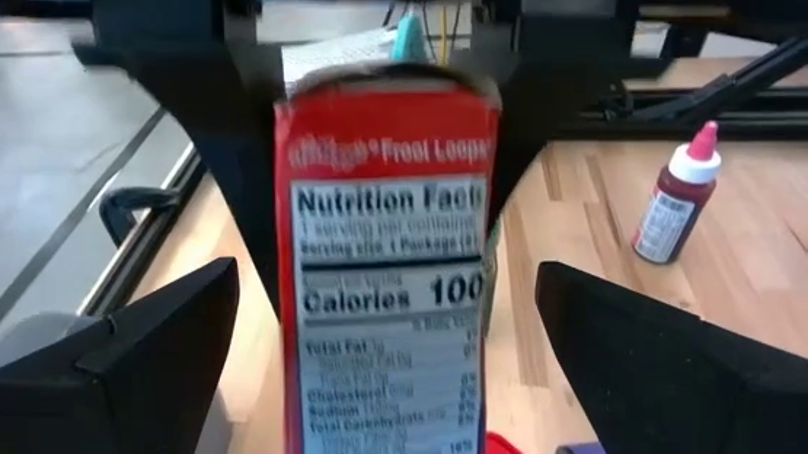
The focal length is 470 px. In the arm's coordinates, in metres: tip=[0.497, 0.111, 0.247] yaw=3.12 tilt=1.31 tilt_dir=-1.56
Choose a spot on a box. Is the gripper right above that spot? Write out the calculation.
Box: at (385, 265)
Spot straight below the gripper: (389, 279)
Gap right in the image: about -0.001 m
Gap up in the image: about -0.016 m, ignoring height (the point only appears above the landing spot because of the viewpoint)
Image right, in the arm's axes = (cos(yaw), sin(yaw)) = (cos(3.12), sin(3.12)) = (-1.000, 0.022)
Image up, in the arm's axes = (-sin(yaw), cos(yaw)) = (-0.022, -1.000)
Move = gap right * image right + gap up * image up = -0.001 * (-1.000, 0.022) + (-0.016) * (-0.022, -1.000) = (0.001, 0.016) m
New position = tip + move = (0.497, 0.111) + (0.001, 0.016) = (0.498, 0.127) m
Distance to move = sqrt(0.001^2 + 0.016^2) = 0.016 m
Lined up (within 0.02 m)? 0.016 < 0.02, so yes
